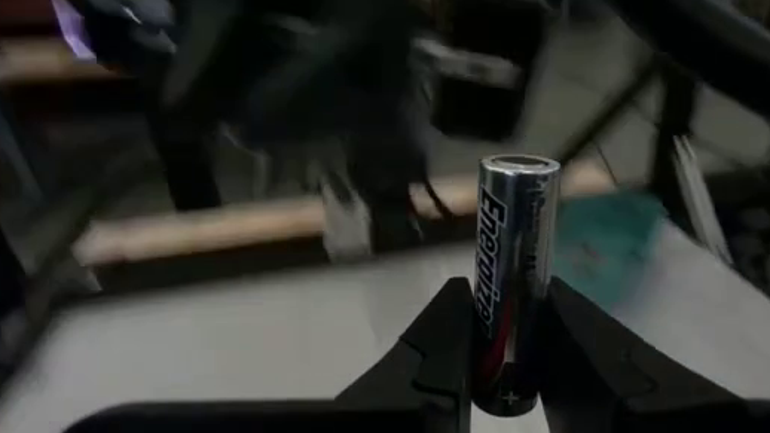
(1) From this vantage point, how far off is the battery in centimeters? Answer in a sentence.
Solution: From where the picture was taken, the battery is about 7.7 cm away.
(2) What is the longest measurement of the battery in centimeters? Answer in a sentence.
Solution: The longest measurement of the battery is around 4.7 cm.
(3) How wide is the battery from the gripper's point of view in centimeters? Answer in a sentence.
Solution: The real width of the battery is roughly 1.3 cm.
